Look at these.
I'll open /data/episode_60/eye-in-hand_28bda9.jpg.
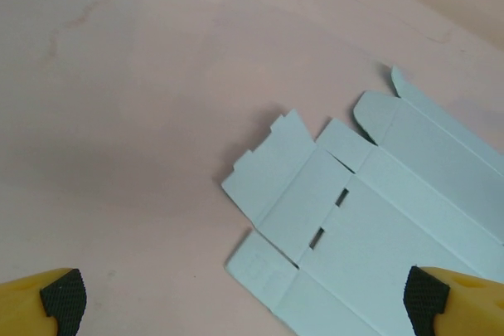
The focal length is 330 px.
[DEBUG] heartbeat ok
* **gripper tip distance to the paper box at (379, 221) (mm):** 236
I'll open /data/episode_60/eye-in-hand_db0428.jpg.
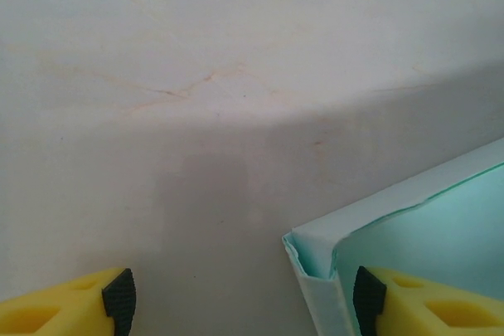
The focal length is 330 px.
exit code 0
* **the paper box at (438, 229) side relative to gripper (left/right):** right
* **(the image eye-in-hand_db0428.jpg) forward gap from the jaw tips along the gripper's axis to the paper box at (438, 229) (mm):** 18
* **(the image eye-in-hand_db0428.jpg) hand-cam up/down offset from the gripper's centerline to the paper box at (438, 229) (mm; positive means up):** 6
